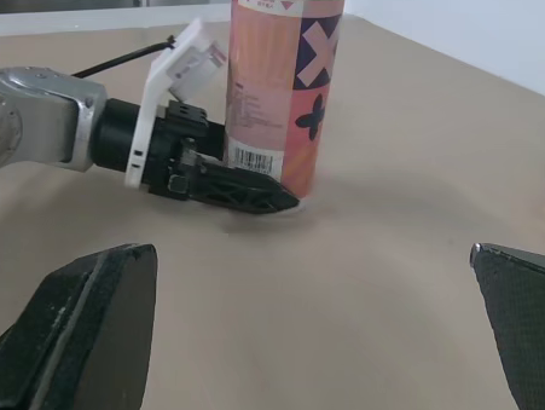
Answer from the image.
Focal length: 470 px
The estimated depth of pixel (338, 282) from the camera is 30.0 cm.
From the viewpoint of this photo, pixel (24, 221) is 32.0 cm away.
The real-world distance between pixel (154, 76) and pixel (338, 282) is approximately 17.5 cm.
